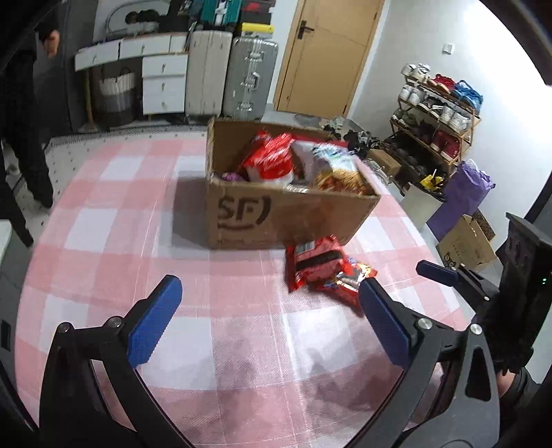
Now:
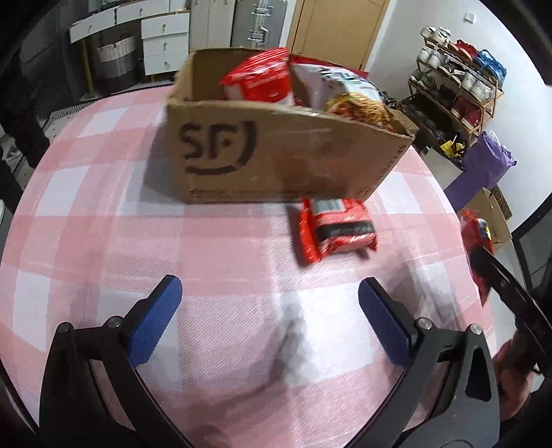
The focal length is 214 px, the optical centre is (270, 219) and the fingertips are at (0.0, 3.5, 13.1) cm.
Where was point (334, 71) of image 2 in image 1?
[322, 148]
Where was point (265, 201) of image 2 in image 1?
[272, 248]
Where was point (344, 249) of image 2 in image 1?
[331, 281]
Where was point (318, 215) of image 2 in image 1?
[311, 257]
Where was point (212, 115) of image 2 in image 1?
[241, 192]
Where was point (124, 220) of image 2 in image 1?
[160, 261]
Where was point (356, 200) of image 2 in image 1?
[338, 244]
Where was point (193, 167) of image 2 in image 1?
[223, 224]
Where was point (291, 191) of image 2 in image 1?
[291, 240]
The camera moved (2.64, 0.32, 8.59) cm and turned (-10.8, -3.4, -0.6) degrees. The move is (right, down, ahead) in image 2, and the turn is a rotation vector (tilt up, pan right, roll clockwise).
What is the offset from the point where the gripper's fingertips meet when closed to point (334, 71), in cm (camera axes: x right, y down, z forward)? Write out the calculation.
Match in image 1: (322, 148)
Lens distortion: too large to triangulate
Depth by eye: about 17.6 cm
Right of the camera: about 6.7 cm
Down from the camera: about -15.5 cm
From the fingertips = (right, down, depth) - fingertips = (6.7, -15.5, 17.6) - (0.0, 3.5, 13.1) = (6.7, -19.0, 4.5) cm
If I closed now, would that point be between the fingertips? no
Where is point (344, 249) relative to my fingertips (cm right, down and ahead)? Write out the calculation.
Match in image 1: (331, 281)
Lens distortion: small
Corrected for the turn = (331, 281) rotated by (10.8, 3.4, 0.6) degrees = (342, 240)
Disparity in y = 240 - 249 = -9 px, too small to triangulate
Depth by eye: about 21.3 cm
Right of the camera: about 7.8 cm
Down from the camera: about 3.1 cm
From the fingertips = (right, down, depth) - fingertips = (7.8, 3.1, 21.3) - (0.0, 3.5, 13.1) = (7.8, -0.4, 8.2) cm
If I closed now, would that point be between the fingertips? no
